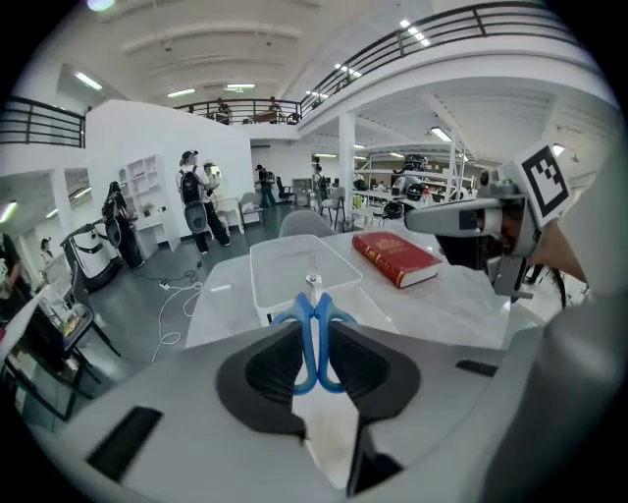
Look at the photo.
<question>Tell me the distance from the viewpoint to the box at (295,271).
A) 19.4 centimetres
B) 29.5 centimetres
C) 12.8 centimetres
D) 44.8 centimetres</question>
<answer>B</answer>
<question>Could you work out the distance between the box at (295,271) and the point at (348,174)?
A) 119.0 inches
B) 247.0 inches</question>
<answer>A</answer>
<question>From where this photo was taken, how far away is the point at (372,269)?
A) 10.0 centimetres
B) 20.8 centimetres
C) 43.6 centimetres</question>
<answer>C</answer>
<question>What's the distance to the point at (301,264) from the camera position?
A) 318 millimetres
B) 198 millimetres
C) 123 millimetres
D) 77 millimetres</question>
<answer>A</answer>
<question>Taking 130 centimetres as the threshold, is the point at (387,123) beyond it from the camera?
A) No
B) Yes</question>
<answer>B</answer>
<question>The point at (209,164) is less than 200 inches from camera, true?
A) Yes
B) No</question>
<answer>A</answer>
